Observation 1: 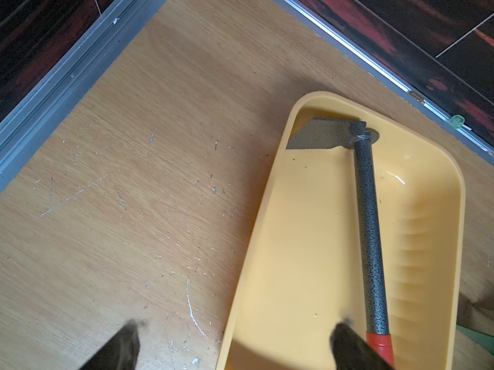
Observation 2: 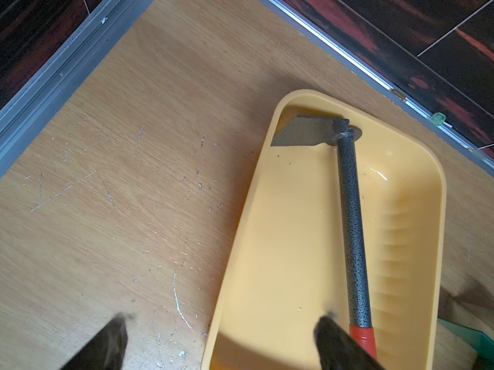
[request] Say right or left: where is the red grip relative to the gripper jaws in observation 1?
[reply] right
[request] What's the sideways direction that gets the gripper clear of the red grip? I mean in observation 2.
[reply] left
